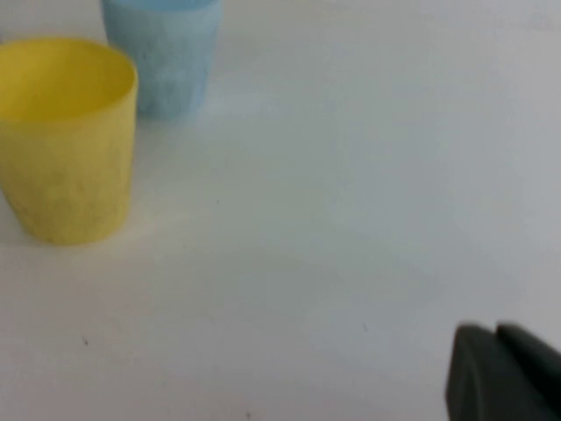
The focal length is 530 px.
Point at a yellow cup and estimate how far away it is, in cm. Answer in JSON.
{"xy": [66, 140], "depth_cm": 22.9}
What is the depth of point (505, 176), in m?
0.390
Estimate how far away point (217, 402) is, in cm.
24.0
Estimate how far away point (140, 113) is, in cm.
37.1
